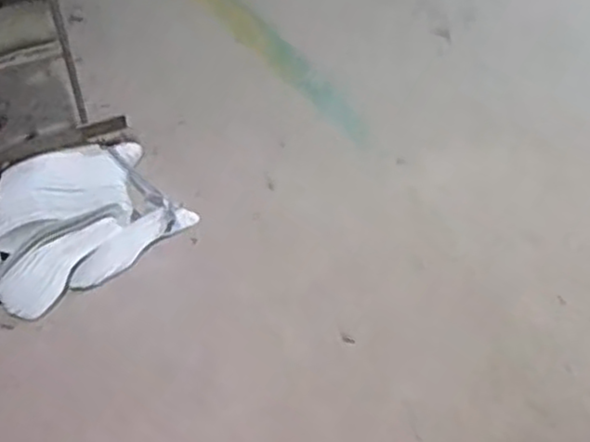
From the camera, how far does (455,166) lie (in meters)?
1.829

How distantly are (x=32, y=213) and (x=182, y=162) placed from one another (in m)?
0.414

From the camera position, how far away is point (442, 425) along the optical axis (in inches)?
47.78

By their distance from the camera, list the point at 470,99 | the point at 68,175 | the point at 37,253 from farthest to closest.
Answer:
1. the point at 470,99
2. the point at 68,175
3. the point at 37,253

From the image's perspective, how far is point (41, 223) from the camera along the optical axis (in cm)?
153.1

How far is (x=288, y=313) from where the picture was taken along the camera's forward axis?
1.390m

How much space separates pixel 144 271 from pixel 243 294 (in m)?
0.221

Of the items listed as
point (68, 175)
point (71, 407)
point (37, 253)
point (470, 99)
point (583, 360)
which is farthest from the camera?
point (470, 99)

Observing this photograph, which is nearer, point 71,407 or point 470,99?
point 71,407

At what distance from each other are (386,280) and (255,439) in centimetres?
44.9

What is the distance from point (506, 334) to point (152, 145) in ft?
3.233

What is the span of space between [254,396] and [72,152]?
806 millimetres

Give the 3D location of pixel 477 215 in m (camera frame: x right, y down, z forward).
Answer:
(0.400, -0.011, 1.648)

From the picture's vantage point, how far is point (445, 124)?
199.7 cm

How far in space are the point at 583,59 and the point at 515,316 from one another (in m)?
1.152

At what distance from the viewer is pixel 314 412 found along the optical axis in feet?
4.004

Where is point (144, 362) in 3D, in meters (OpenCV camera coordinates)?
(-0.264, 0.249, 1.294)

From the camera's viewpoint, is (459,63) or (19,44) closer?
(19,44)

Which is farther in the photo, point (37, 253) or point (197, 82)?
point (197, 82)

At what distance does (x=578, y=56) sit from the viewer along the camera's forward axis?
7.453ft

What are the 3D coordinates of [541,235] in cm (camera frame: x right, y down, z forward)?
(51.7, 3.0, 158.3)

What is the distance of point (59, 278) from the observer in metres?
1.463

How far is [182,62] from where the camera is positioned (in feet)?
7.364
